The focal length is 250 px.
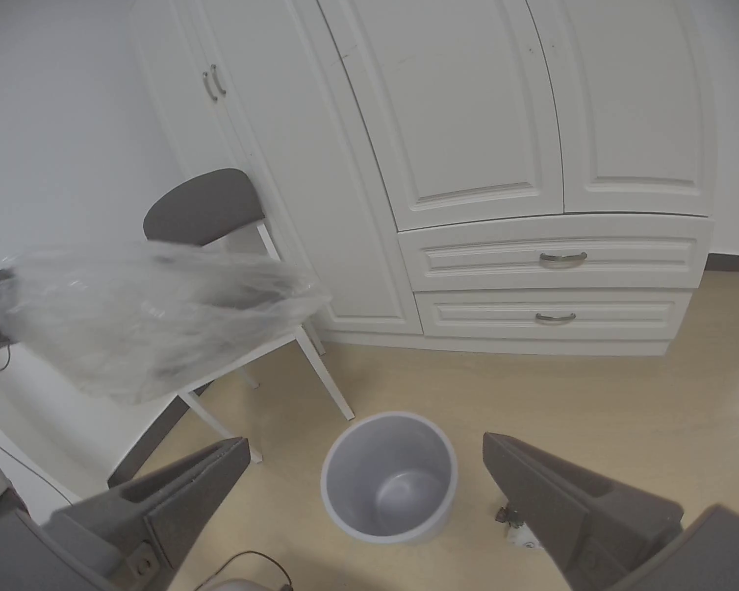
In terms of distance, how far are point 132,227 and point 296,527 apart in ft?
3.928

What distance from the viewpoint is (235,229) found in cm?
74.2

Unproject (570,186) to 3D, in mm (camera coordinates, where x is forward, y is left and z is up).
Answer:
(430, -416, 231)

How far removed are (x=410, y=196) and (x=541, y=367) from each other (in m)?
0.616

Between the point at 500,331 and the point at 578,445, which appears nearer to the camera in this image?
the point at 578,445

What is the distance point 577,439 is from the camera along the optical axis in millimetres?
450

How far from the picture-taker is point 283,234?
2.695 ft

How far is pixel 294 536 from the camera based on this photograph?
44.8cm

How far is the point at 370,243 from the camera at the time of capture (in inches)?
27.99

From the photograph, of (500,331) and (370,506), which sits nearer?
(370,506)

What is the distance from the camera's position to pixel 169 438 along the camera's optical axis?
831 mm

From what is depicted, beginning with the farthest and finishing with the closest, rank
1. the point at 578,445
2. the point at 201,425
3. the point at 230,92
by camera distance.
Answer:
1. the point at 201,425
2. the point at 230,92
3. the point at 578,445

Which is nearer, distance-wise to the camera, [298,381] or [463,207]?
[463,207]

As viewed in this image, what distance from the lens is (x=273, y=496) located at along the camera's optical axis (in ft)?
1.815

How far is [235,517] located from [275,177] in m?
1.006

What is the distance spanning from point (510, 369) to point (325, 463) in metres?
0.597

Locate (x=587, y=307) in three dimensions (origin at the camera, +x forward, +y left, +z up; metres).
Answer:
(0.542, -0.565, -0.021)

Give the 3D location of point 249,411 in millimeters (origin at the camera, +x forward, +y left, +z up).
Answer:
(869, 465, -449)

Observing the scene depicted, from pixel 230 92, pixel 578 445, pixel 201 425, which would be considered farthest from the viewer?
pixel 201 425

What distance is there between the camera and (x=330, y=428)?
716mm

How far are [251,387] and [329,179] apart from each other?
880mm

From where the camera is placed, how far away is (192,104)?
625 mm

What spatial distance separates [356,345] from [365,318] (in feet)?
0.586
